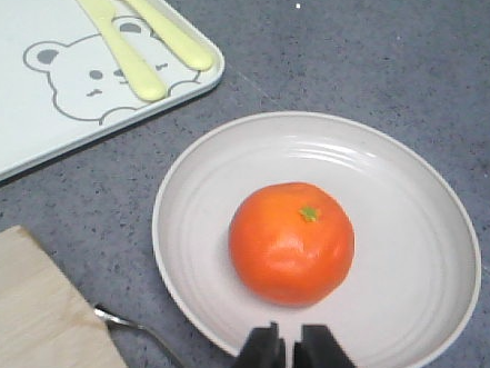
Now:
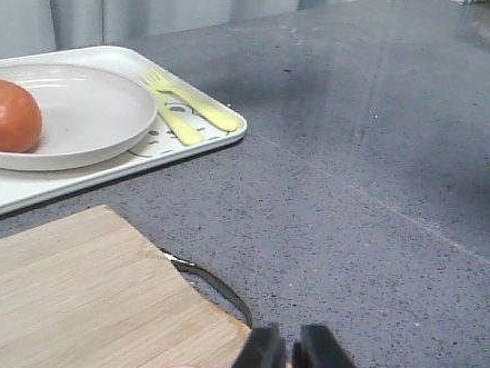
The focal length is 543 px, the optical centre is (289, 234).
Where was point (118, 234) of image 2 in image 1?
[36, 282]
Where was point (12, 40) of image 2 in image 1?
out of view
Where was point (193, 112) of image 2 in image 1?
[152, 34]
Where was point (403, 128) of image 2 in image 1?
[432, 59]
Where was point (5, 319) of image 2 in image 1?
out of view
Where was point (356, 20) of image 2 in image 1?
out of view
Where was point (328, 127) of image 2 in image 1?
[334, 58]
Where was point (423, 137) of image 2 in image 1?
[457, 75]
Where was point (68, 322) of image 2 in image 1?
out of view
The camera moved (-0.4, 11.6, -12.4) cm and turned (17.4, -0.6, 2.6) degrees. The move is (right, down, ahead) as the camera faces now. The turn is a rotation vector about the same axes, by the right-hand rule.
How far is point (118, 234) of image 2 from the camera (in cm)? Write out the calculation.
In image 1: (36, 282)
Lens distortion: small
Corrected for the turn = (36, 282) rotated by (-17.4, 0.6, -2.6) degrees = (29, 470)
Parallax in y = 470 - 234 = 236 px
Pixels from centre = 470 - 234 = 236 px
Depth = (focal length * move down - pixels from centre * move ahead) / parallax = (543 * 11.6 - 236 * (-12.4)) / 236 = (6298.8 - (-2926.4)) / 236 = 9225.2 / 236 = 39.1 cm
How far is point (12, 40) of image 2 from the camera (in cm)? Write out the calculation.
In image 1: out of view, so can't triangulate
Estimated depth ~ 65.7 cm
